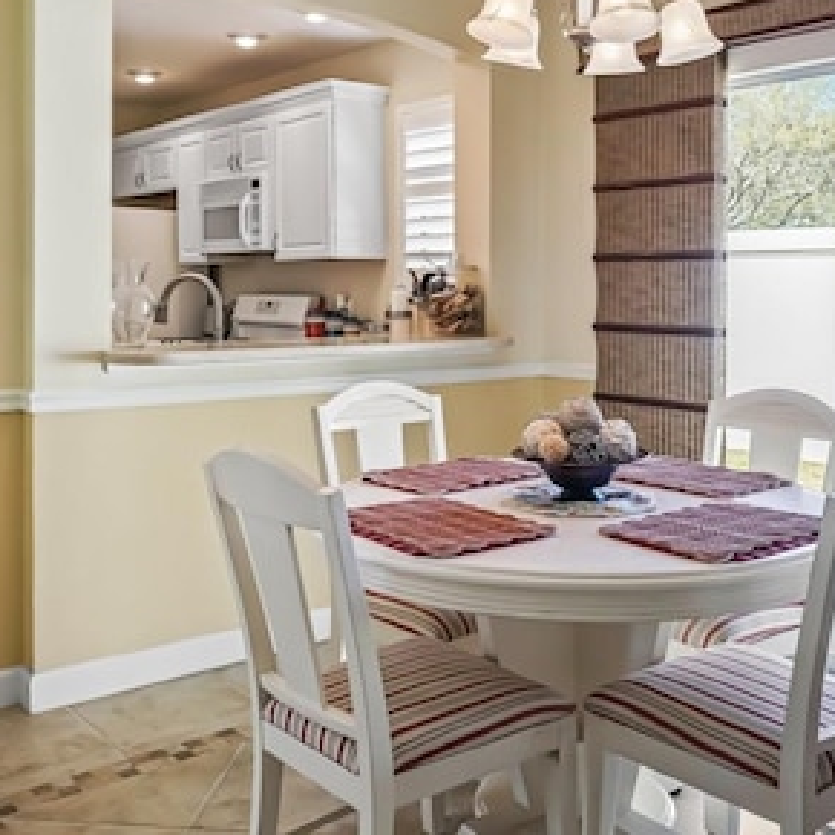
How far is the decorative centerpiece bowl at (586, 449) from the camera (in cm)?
237.9
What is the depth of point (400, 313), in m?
4.84
